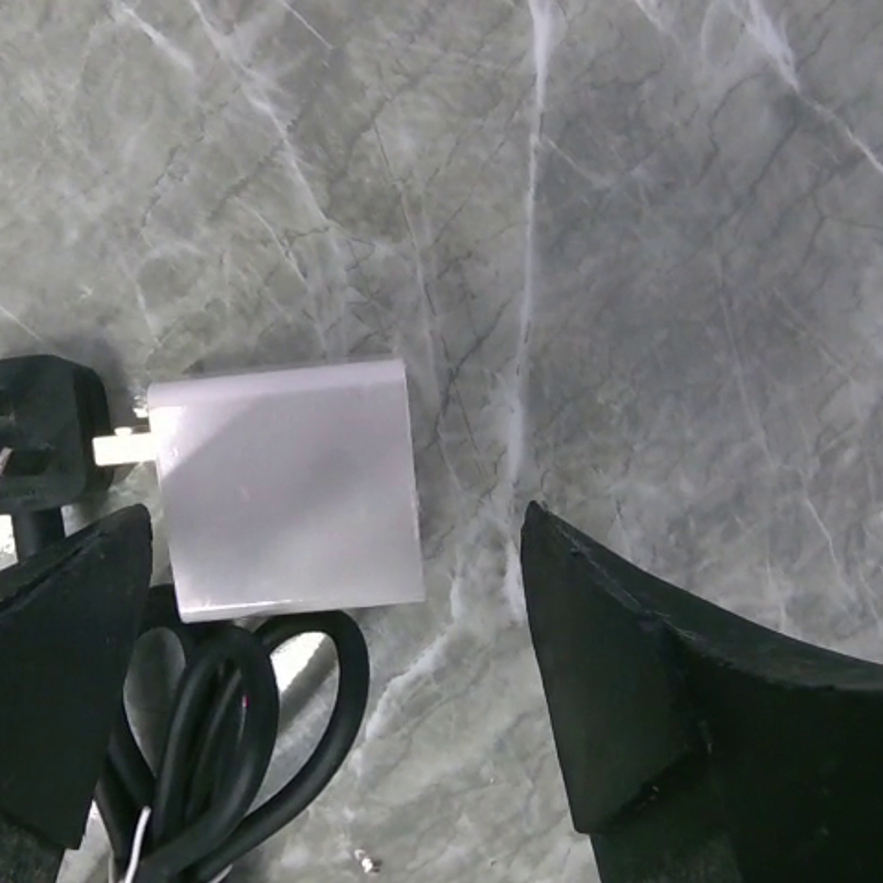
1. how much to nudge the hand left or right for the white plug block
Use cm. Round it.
1 cm to the left
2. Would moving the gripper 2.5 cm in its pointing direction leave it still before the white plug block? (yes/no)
no
